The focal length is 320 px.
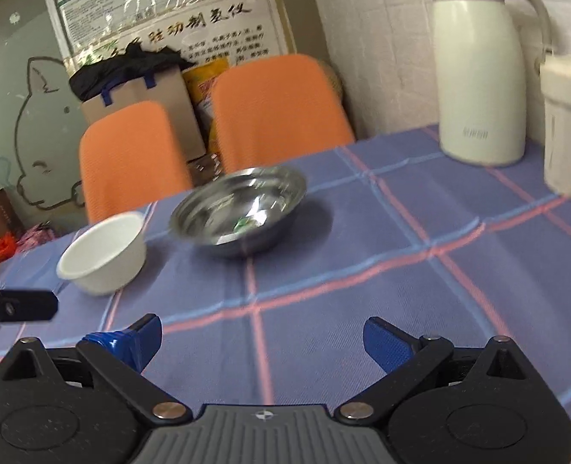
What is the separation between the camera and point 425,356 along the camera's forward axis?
0.255 feet

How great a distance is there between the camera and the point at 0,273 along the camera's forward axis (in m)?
0.44

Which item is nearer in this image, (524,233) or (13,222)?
(524,233)

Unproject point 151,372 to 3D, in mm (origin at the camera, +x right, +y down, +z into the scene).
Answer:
(-100, 107, 210)

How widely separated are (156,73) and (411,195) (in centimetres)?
104.8

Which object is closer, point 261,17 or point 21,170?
point 261,17

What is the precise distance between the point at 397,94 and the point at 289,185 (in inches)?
24.75

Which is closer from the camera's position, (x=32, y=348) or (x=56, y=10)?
(x=32, y=348)

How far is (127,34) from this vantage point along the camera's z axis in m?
1.02

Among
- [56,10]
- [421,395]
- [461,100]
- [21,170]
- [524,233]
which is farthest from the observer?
[21,170]

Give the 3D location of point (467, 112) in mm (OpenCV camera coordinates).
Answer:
(223, -145, 325)

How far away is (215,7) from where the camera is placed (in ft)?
3.37

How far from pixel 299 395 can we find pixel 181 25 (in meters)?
1.35

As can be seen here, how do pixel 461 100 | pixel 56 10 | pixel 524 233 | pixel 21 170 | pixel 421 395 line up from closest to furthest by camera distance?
pixel 421 395, pixel 524 233, pixel 461 100, pixel 56 10, pixel 21 170

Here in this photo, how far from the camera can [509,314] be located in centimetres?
17.6

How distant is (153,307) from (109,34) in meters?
1.31

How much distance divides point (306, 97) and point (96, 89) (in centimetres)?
78.1

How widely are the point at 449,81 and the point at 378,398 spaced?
0.39 meters

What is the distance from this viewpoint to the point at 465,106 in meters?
0.32

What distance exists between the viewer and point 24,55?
0.95 metres

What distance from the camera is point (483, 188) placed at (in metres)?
0.30

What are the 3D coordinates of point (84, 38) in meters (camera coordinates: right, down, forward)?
(-0.845, -0.842, 0.981)

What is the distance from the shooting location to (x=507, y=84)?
281mm
